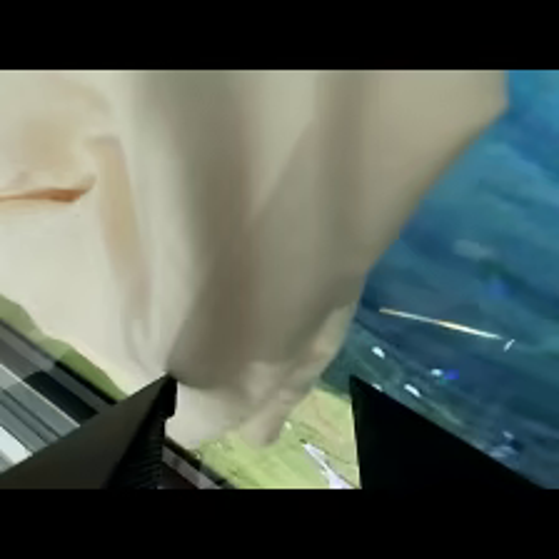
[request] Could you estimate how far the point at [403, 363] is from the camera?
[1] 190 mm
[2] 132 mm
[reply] 1
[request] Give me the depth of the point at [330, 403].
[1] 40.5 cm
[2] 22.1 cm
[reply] 2
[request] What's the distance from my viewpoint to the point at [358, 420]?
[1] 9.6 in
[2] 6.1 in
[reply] 2
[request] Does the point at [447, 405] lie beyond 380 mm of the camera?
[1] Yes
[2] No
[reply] 2
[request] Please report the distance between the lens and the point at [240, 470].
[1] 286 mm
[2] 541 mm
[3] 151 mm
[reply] 1
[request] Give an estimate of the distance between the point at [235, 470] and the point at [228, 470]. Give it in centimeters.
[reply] 0.6 cm.
